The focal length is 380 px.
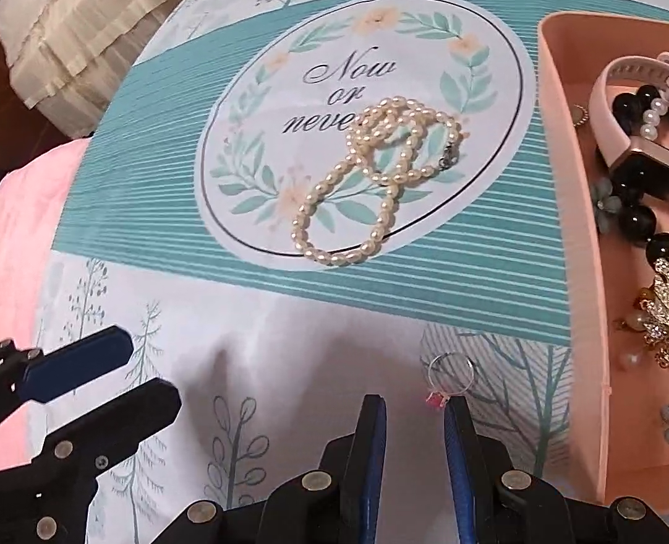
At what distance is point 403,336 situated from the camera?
14.2 centimetres

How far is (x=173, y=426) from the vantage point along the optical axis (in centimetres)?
18.3

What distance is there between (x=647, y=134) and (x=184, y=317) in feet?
0.791

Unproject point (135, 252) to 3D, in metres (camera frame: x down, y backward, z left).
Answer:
(-0.017, -0.237, 0.139)

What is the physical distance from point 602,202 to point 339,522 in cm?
13.1

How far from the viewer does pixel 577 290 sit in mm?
103

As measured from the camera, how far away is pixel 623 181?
0.103m

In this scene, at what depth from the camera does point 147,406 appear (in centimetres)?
11.3

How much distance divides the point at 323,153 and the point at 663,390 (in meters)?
0.184

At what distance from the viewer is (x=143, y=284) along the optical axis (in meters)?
0.223

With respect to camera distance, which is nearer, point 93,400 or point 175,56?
point 93,400

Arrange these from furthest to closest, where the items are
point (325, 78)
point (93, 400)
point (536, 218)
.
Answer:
1. point (93, 400)
2. point (325, 78)
3. point (536, 218)

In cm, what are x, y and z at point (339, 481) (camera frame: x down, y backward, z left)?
(4.6, -7.6, 0.1)

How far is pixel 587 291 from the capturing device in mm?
88

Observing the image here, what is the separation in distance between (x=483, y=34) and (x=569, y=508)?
221mm

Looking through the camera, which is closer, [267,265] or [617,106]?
[617,106]

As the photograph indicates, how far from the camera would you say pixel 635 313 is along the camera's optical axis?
0.334ft

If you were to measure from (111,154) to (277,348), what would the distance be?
0.288 m

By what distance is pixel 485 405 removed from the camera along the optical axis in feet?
0.398

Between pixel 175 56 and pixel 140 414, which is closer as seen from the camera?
pixel 140 414

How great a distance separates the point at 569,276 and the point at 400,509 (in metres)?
0.109

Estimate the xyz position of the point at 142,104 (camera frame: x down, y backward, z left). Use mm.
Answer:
(-165, -313, 195)

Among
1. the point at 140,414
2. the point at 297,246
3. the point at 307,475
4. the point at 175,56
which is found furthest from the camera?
the point at 175,56
